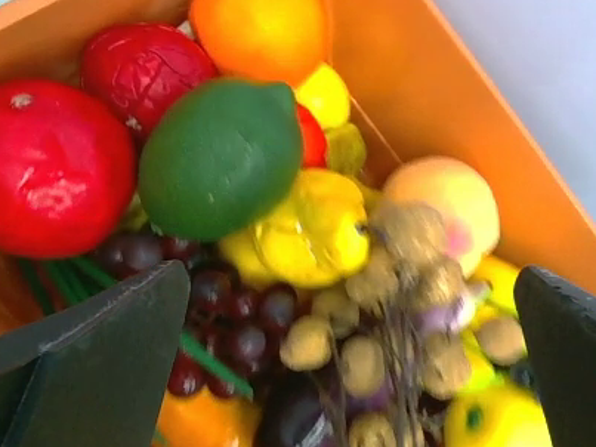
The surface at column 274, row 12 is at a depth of 29.4 cm.
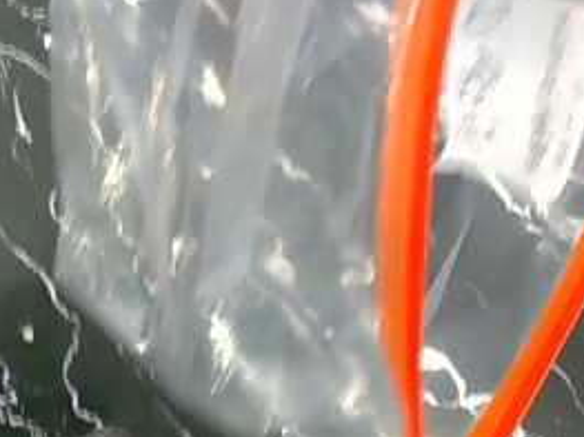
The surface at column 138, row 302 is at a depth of 41.3 cm.
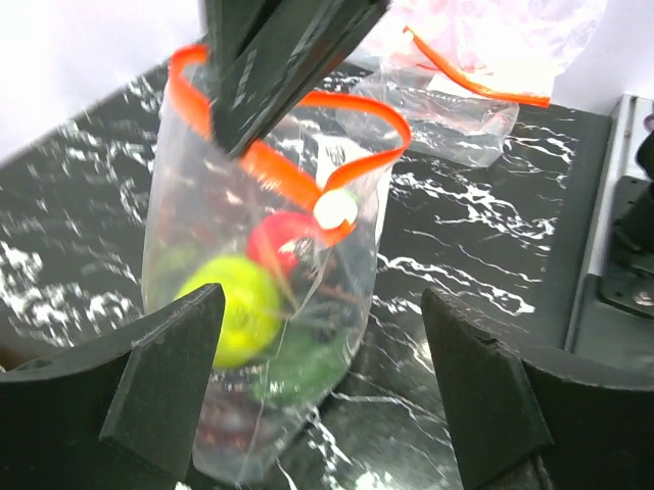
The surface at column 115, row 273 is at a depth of 42.9 cm.
